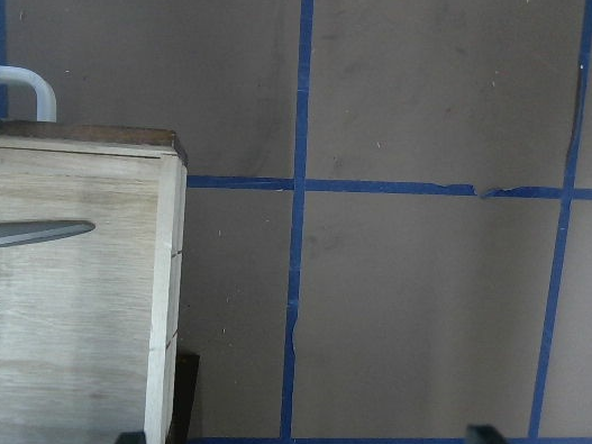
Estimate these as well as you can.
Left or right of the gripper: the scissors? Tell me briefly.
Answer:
The answer is left.
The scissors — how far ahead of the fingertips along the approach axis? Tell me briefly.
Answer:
The scissors is 170 mm ahead.
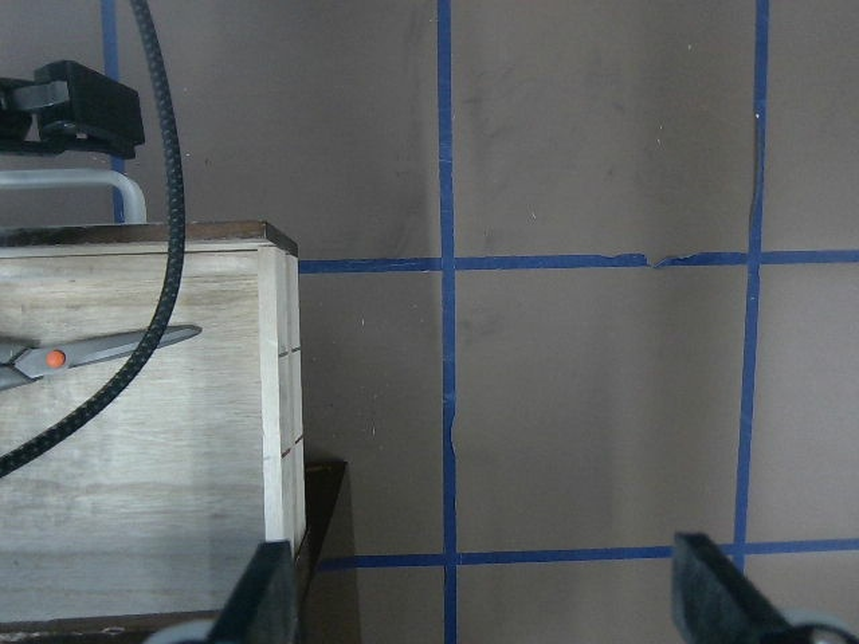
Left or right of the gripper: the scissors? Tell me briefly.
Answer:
The answer is left.
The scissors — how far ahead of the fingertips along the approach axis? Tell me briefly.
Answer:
The scissors is 195 mm ahead.
